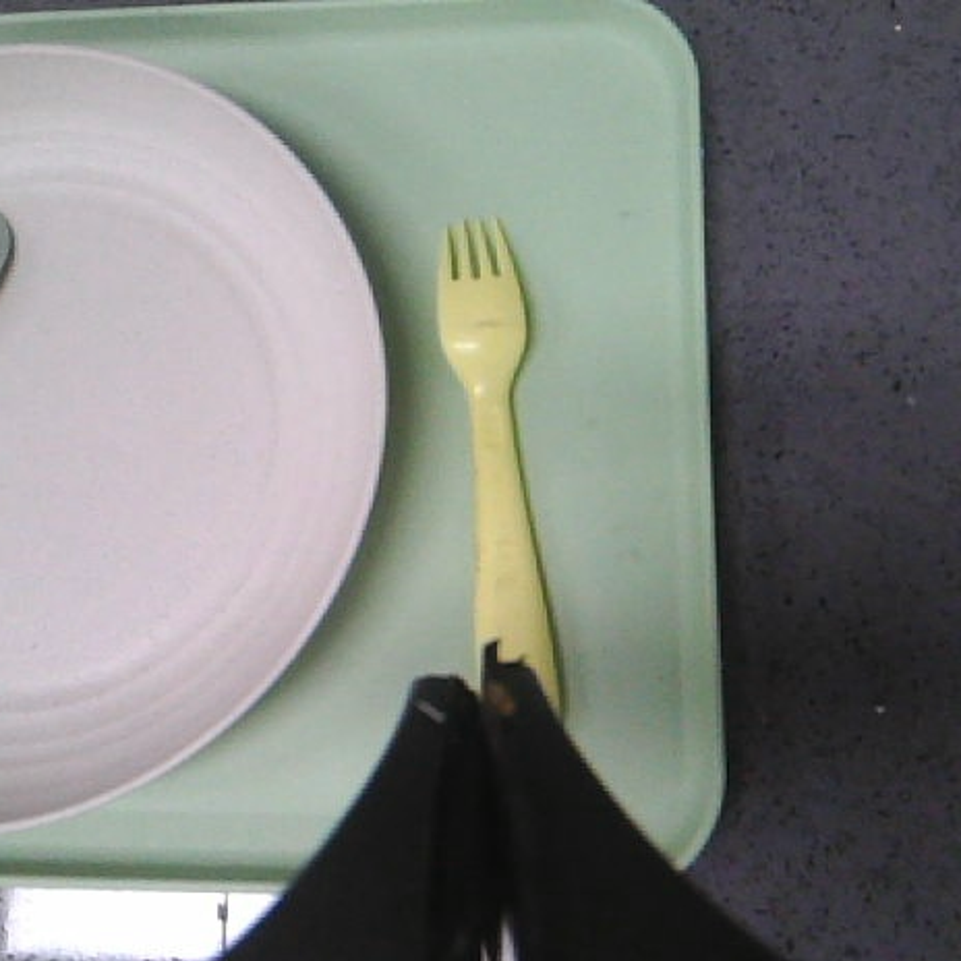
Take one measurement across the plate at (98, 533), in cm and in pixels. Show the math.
Physical size ≈ 21.0 cm
Opposite edges: (93, 52), (93, 804)
Size in the image = 804 - 52 = 752 px
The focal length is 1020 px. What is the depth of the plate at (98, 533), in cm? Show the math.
Distance from the camera = focal length · physical size / size in the image = 1020 · 21.0 / 752 = 28.5 cm
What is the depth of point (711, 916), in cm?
6.9
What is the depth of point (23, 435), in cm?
30.7
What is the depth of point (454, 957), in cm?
7.1
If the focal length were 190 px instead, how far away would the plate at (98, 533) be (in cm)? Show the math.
Distance from the camera = focal length · physical size / size in the image = 190 · 21.0 / 752 = 5.3 cm
